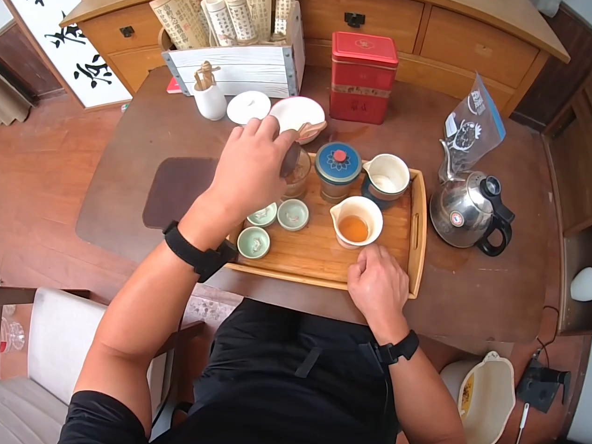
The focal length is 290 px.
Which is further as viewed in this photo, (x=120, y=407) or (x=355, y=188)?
(x=355, y=188)

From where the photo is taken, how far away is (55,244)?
1.181 m

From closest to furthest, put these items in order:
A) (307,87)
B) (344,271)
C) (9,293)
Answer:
1. (344,271)
2. (307,87)
3. (9,293)

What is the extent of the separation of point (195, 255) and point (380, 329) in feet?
0.963

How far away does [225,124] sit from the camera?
2.125 ft

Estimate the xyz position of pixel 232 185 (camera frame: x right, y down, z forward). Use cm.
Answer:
(-7.6, -4.4, 34.2)

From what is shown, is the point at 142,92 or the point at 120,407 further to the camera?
the point at 142,92

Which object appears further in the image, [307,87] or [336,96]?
[307,87]

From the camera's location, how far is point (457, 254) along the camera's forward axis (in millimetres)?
504

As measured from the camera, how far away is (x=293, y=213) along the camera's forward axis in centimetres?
53.1

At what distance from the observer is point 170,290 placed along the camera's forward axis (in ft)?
0.981

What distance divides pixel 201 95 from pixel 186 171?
176mm

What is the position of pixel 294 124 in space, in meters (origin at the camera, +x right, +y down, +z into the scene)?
(0.000, -0.205, 0.588)

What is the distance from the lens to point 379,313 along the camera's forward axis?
1.371 feet

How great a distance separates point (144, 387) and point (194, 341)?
773 millimetres

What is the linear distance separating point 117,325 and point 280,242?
0.326m

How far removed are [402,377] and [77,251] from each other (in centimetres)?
149.9

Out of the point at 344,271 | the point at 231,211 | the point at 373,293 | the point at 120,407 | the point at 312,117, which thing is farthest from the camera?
the point at 312,117

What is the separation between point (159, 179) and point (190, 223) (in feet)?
1.111

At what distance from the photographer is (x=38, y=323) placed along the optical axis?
2.246 ft

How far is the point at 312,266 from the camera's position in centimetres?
51.1

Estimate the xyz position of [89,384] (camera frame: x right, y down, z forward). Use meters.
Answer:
(-0.212, 0.175, 0.210)

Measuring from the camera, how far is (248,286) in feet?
1.764
